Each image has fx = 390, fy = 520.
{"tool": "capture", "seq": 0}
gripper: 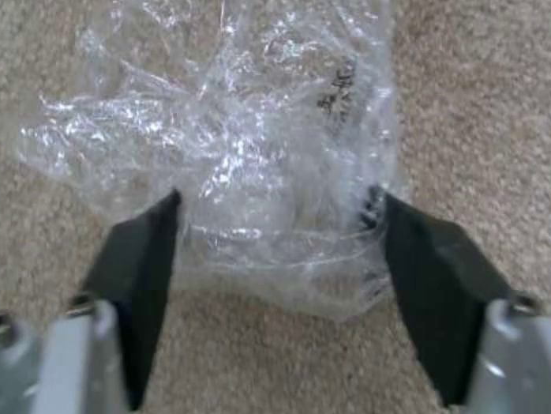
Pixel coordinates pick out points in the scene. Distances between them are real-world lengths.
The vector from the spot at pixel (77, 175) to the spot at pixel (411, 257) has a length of 118 millimeters.
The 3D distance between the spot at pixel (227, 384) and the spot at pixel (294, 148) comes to 81 millimeters.
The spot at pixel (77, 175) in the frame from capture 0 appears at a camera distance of 141 millimeters.
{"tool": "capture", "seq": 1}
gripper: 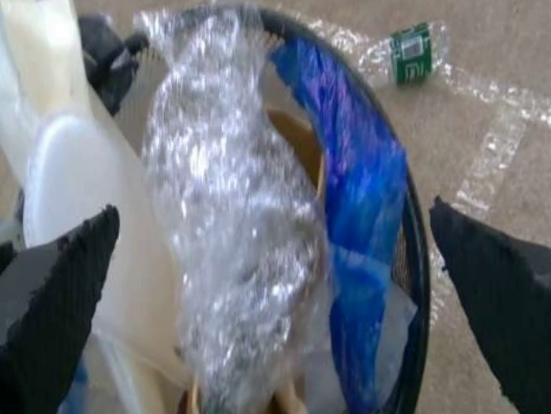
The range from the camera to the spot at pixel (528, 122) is 623 millimeters.
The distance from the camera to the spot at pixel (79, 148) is 190 millimeters.
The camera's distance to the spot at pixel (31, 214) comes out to 169 millimeters.
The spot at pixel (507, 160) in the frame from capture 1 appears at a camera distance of 603 millimeters.
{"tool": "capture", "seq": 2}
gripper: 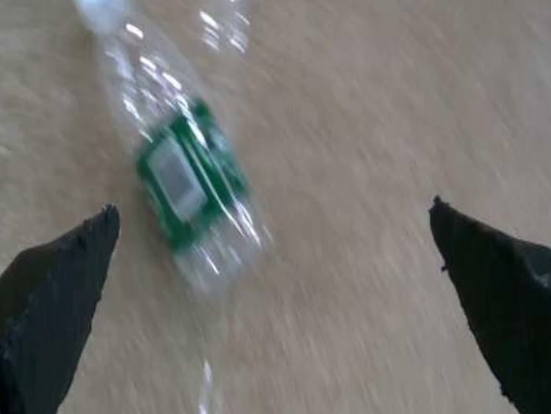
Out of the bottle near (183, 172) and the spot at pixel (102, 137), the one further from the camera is the spot at pixel (102, 137).
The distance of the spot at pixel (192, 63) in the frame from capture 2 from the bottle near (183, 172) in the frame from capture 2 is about 113 millimeters.
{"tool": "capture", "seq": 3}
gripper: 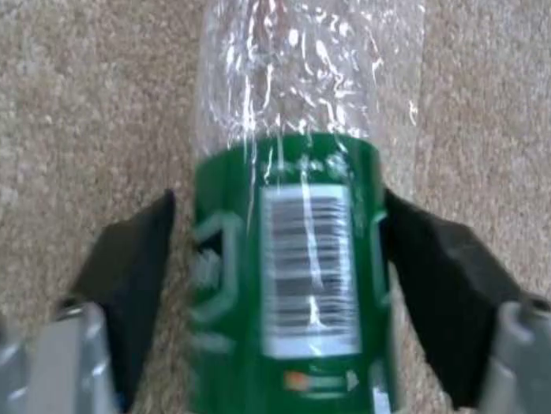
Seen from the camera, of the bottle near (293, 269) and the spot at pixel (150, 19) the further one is the spot at pixel (150, 19).
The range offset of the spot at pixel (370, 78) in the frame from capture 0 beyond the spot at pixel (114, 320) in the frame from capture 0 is 74 millimeters.
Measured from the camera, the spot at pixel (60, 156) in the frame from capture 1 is 181 millimeters away.
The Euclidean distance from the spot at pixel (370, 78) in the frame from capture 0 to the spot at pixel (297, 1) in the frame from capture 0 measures 35 millimeters.
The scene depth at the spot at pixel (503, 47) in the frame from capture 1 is 695 millimeters.
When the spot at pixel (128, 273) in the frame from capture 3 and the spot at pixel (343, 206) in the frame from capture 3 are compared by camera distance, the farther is the spot at pixel (343, 206) in the frame from capture 3.
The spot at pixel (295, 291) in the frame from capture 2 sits 320 millimeters from the camera.
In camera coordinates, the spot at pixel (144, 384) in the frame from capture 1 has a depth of 213 millimeters.
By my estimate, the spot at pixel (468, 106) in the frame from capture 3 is 217 millimeters from the camera.
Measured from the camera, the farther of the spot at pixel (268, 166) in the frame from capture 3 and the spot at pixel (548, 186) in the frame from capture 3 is the spot at pixel (548, 186) in the frame from capture 3.
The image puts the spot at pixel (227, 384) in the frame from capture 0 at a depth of 161 millimeters.
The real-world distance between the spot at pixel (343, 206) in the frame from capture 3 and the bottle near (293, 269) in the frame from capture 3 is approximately 19 millimeters.
